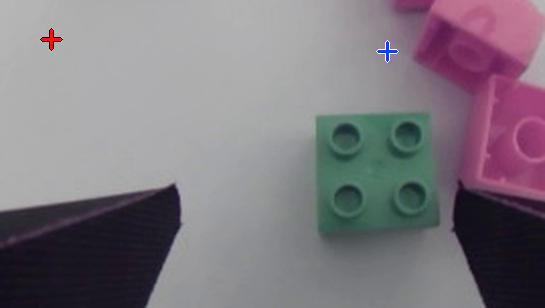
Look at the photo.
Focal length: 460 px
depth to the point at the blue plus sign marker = 0.144 metres.
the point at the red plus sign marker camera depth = 0.160 metres.
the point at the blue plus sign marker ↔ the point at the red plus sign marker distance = 0.126 metres.
